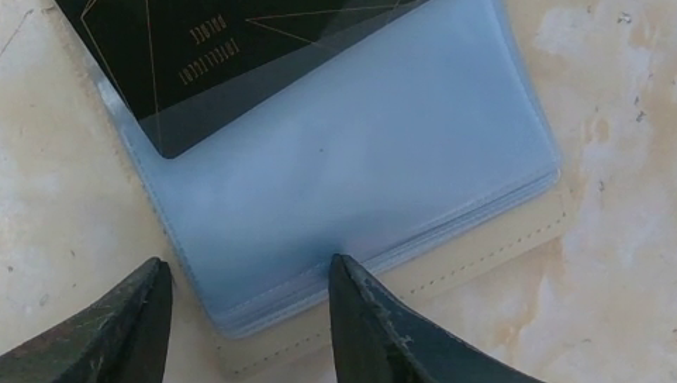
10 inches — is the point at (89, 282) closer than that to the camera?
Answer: Yes
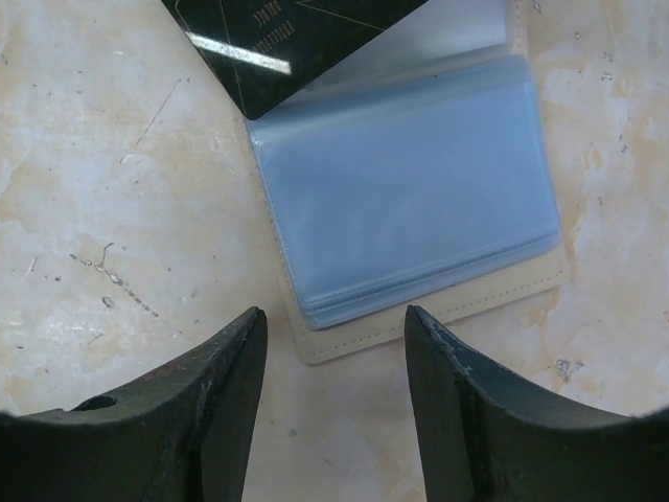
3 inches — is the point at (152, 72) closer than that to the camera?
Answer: No
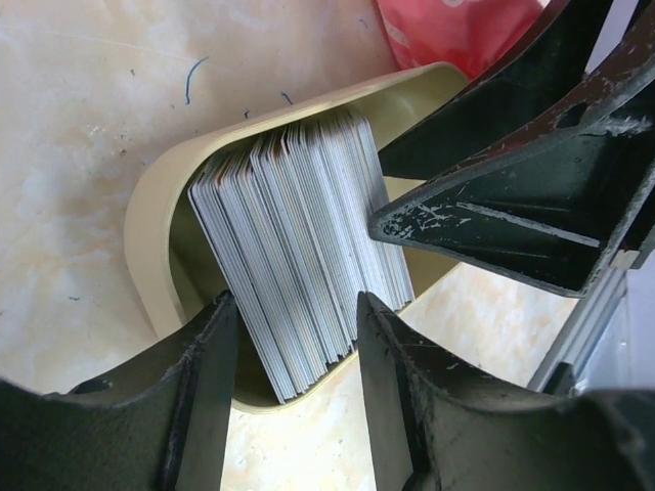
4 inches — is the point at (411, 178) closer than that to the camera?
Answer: No
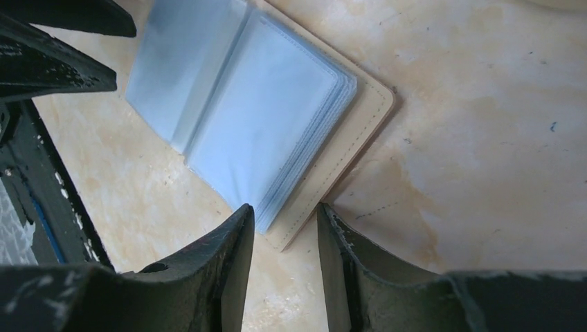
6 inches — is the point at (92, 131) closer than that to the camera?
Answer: No
